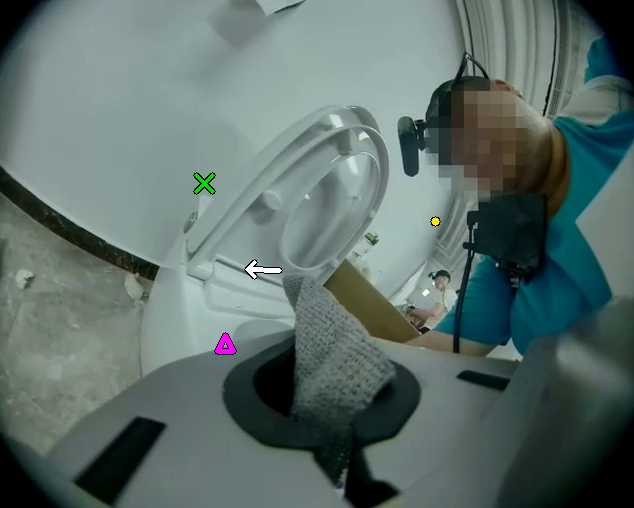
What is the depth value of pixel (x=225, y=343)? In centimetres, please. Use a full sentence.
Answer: Pixel (x=225, y=343) has a depth from the camera of 20 cm.
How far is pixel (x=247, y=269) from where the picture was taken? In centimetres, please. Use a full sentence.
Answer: In camera coordinates, pixel (x=247, y=269) has a depth of 30 cm.
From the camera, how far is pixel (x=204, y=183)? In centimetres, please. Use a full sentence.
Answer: From the viewpoint of this photo, pixel (x=204, y=183) is 42 cm away.
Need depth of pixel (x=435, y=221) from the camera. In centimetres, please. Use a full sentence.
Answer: In camera coordinates, pixel (x=435, y=221) has a depth of 213 cm.
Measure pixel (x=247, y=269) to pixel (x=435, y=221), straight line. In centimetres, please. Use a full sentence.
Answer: The direct distance between pixel (x=247, y=269) and pixel (x=435, y=221) works out to 275 cm.
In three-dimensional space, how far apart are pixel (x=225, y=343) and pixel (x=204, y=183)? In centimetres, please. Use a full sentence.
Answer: Between pixel (x=225, y=343) and pixel (x=204, y=183), the distance is 48 cm.
